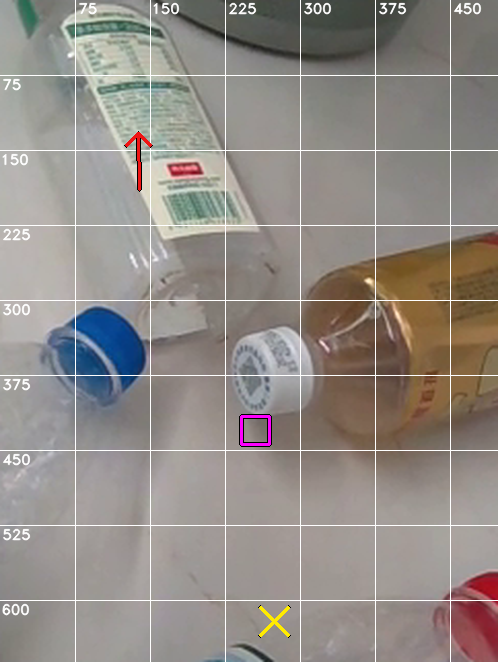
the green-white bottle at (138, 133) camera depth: 11 in.
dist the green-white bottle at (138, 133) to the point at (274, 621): 7 in.
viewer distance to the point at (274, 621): 11 in.
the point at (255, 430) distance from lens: 12 in.
